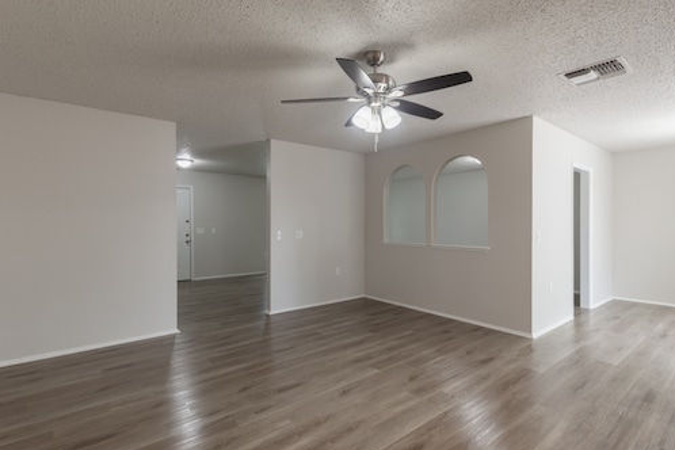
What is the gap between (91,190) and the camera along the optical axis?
3.86 m

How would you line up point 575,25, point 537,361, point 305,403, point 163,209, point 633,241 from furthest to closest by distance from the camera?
point 633,241, point 163,209, point 537,361, point 305,403, point 575,25

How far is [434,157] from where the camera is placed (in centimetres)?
507

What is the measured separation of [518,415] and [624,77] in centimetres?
270

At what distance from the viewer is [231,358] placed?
3.54 m

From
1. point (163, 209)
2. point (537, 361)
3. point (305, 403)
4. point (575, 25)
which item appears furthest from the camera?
point (163, 209)

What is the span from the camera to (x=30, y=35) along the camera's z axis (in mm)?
2390

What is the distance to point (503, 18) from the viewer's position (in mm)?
1995

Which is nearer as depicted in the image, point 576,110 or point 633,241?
point 576,110

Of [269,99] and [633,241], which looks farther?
[633,241]

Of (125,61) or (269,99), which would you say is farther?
(269,99)

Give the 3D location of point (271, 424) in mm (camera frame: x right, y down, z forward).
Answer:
(-416, 1296, 2356)

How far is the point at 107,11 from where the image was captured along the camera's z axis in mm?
2087

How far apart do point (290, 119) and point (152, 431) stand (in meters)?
3.19

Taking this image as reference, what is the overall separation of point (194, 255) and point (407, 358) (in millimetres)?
6403

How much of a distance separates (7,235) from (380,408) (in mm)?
3662

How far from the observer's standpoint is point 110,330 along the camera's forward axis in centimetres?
394

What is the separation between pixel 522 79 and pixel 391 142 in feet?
8.64

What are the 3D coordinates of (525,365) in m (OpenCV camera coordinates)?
(1.72, 1.28, 3.17)

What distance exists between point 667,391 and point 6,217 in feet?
19.0

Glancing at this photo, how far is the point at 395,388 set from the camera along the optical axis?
2.81 metres

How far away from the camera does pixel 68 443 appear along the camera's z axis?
2.22m

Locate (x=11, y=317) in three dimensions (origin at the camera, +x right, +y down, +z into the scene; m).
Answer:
(-2.98, 0.85, 3.48)
